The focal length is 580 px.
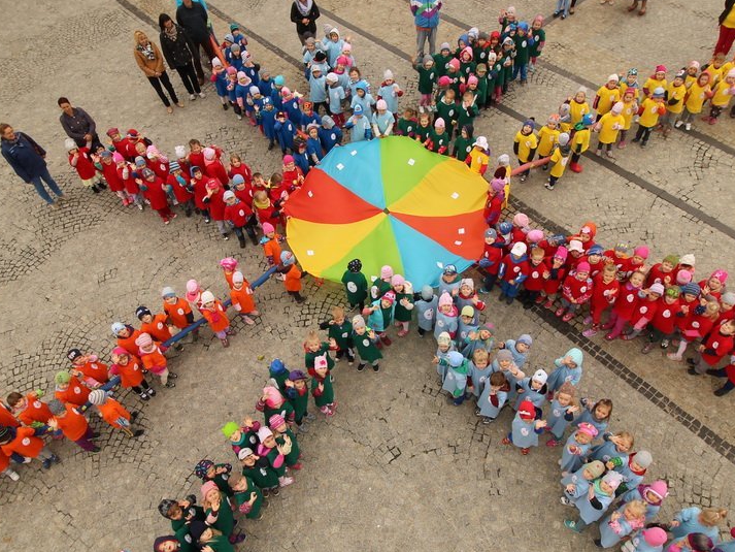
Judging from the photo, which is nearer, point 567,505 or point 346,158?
point 567,505

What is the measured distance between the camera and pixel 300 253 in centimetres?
956

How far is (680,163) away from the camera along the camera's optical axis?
11.8m

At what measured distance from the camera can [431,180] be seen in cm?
1012

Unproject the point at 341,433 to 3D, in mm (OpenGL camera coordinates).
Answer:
(-395, -2382, -8517)

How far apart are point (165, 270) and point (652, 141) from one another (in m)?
10.2

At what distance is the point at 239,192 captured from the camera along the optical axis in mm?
10240

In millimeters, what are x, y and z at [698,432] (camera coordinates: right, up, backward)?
(4713, -2252, -8195)

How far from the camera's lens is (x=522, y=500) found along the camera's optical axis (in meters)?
7.71

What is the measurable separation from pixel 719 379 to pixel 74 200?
40.7 feet

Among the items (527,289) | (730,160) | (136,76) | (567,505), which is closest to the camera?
(567,505)

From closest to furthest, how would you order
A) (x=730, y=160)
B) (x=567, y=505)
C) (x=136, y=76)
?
(x=567, y=505), (x=730, y=160), (x=136, y=76)

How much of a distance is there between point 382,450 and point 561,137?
631 centimetres

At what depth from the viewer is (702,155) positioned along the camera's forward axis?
1197 centimetres

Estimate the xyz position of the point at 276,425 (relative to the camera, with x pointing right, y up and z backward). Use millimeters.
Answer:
(-1195, -1969, -7416)

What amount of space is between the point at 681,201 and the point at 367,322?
673 centimetres

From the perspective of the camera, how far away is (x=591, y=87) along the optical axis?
13.6 meters

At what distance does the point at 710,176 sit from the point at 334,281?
779 centimetres

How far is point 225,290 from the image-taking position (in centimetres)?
1031

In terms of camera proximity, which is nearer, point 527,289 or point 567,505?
point 567,505

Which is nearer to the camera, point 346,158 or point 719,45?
point 346,158

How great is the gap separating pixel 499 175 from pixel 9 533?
9341mm

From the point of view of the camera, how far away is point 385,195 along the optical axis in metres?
9.84
